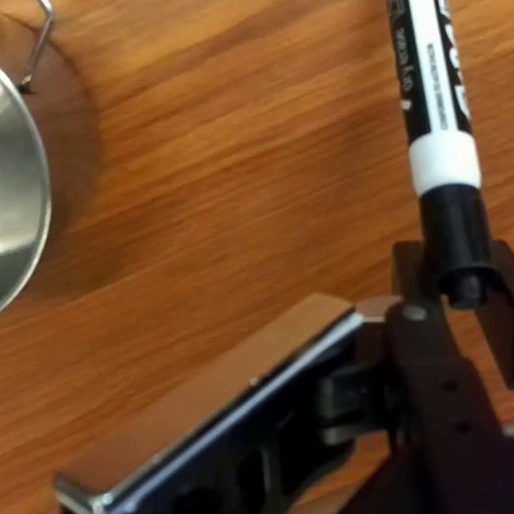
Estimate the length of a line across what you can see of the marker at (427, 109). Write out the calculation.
Real size ≈ 1.7 cm
Endpoints: (402, 114), (466, 103)
Apparent size = √((466 - 402)² + (114 - 103)²) = 65 px
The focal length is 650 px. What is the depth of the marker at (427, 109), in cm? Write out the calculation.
Depth = focal length · real size / apparent size = 650 · 1.7 / 65 = 17.0 cm
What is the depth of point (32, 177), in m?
0.24
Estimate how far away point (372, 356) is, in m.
0.12
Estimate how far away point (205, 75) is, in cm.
23.7
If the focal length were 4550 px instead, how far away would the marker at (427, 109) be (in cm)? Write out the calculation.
Depth = focal length · real size / apparent size = 4550 · 1.7 / 65 = 119.0 cm
